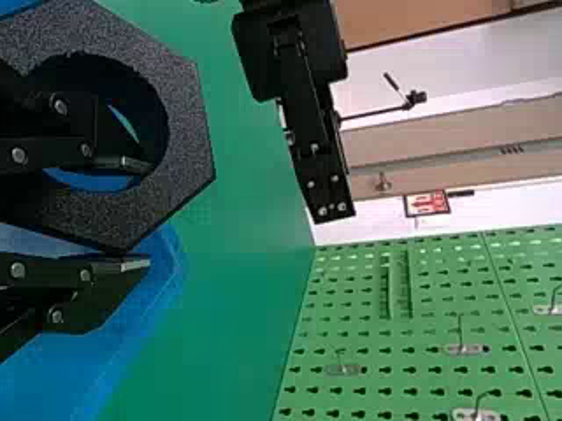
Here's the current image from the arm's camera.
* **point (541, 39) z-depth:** 7 ft.
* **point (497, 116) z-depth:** 7 ft.
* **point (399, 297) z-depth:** 3 ft.
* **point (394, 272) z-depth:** 3 ft.
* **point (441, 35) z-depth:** 8 ft.
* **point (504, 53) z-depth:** 8 ft.
